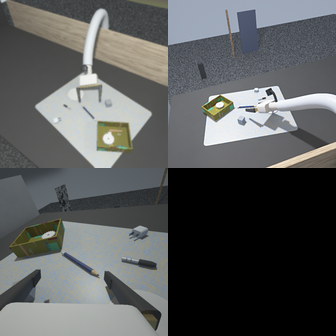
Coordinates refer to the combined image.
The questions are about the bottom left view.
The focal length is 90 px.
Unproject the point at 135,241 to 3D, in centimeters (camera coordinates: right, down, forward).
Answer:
(12.2, -2.7, 24.2)

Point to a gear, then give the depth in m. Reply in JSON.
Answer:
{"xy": [48, 234], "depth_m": 0.323}

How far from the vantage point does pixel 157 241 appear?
227 mm

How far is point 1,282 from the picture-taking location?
0.698 ft

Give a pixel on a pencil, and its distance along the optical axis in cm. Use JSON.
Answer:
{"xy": [79, 263], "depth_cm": 20.5}

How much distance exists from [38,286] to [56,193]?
258.4 centimetres

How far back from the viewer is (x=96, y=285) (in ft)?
0.562

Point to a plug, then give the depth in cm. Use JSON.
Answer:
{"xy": [141, 262], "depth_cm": 18.2}

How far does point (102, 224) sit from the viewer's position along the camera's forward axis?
13.32 inches

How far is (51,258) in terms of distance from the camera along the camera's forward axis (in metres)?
0.248

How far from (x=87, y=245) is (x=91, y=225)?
114mm

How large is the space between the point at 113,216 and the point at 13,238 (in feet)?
1.462

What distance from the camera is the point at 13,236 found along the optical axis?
42.2 centimetres

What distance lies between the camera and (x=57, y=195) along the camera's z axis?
2.243 meters

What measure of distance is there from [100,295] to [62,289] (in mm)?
71

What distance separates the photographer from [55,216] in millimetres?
508

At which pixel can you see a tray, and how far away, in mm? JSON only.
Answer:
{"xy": [36, 235], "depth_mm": 366}

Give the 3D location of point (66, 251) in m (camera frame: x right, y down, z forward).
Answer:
(-0.049, -0.002, 0.260)
